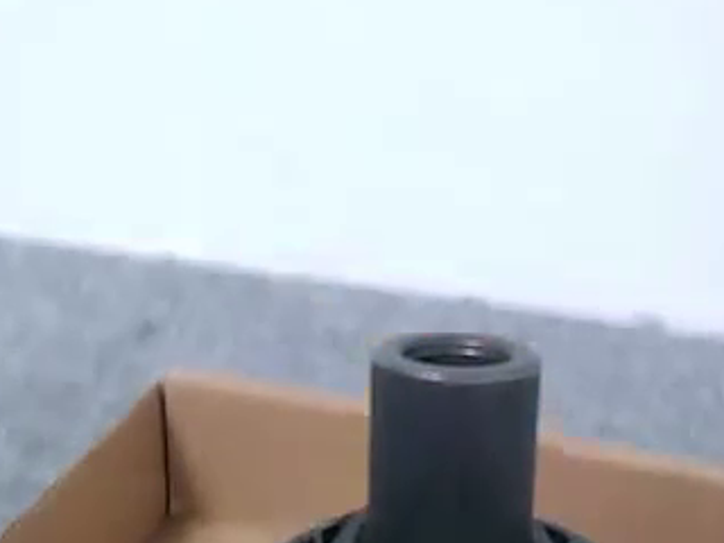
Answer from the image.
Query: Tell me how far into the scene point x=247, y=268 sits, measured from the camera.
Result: roughly 16.7 inches
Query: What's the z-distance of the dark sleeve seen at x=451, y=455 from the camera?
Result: roughly 4.2 inches
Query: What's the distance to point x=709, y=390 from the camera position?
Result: roughly 13.3 inches
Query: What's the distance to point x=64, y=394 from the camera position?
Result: roughly 13.3 inches
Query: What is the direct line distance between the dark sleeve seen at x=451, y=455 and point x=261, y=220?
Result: roughly 12.3 inches
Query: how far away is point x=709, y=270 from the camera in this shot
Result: roughly 14.4 inches
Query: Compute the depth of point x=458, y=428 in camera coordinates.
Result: roughly 4.2 inches
